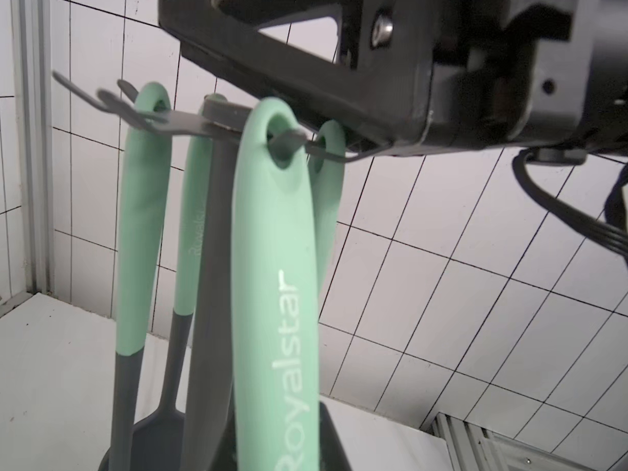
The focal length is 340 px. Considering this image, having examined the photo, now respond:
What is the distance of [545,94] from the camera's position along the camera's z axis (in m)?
0.08

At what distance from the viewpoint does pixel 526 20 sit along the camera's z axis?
0.270 ft

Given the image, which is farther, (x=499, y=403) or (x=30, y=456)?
(x=499, y=403)

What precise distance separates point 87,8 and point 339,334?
56.1 centimetres

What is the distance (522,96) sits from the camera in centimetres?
8.3

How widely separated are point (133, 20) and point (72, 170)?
23.8cm

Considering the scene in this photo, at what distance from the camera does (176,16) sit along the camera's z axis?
0.300ft

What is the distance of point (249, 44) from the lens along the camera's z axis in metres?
0.09

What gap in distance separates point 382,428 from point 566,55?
0.54 metres

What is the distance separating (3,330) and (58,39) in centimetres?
38.9

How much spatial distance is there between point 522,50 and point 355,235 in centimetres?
41.3

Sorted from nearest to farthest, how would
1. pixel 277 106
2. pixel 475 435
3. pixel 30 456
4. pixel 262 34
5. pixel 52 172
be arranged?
1. pixel 277 106
2. pixel 262 34
3. pixel 30 456
4. pixel 52 172
5. pixel 475 435

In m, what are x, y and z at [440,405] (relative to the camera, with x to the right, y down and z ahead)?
(0.198, 0.253, 0.589)

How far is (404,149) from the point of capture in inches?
4.06

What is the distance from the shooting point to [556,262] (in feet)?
1.58

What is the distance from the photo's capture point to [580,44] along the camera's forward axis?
0.08m

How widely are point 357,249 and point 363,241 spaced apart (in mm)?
14

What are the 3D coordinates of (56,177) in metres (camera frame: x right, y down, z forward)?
(-0.415, -0.087, 0.509)

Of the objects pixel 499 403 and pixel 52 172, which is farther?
pixel 499 403

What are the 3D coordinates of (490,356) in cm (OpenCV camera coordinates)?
(25.4, 16.4, 54.4)

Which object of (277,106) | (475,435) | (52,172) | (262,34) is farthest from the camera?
(475,435)

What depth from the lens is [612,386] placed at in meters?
0.54

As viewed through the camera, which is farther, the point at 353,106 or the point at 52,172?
the point at 52,172
